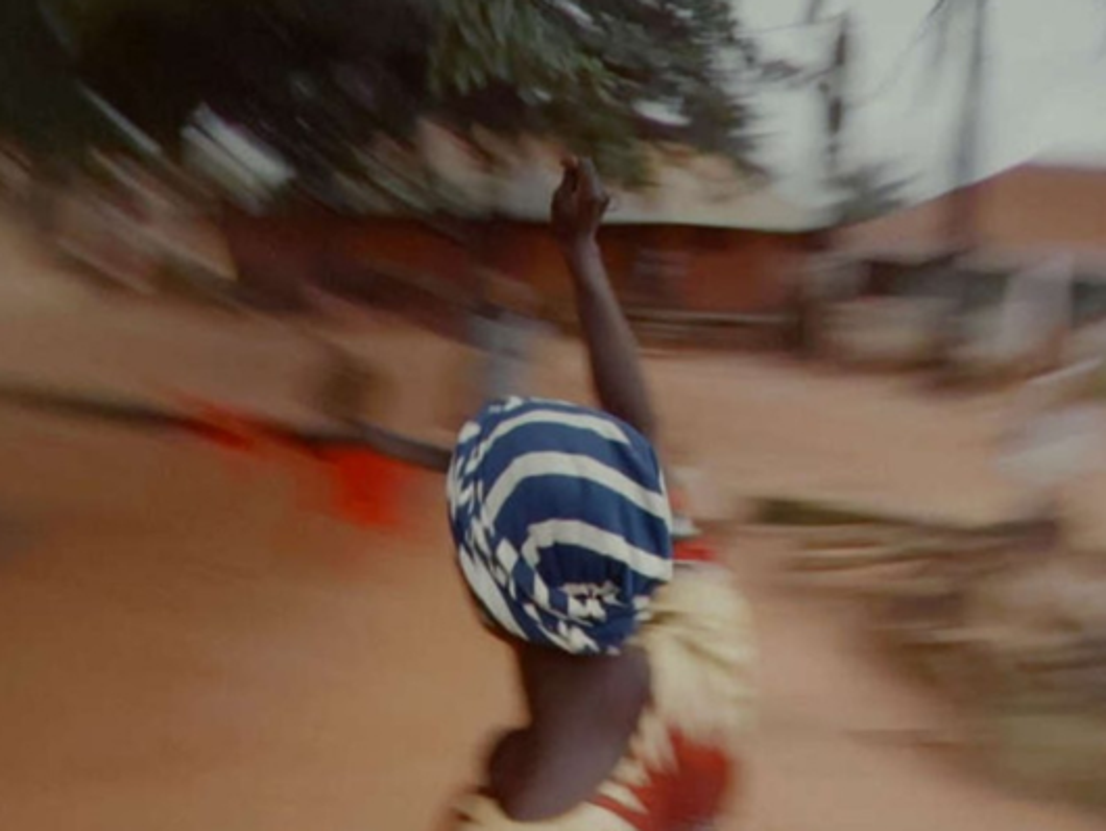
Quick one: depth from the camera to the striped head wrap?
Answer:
Roughly 2.62 m.
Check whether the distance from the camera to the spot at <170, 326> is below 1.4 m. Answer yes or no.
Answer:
No.
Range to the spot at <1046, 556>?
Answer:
Roughly 2.93 m.
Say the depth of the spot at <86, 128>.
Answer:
Roughly 2.92 m.
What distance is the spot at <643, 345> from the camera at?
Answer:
Roughly 2.92 m.
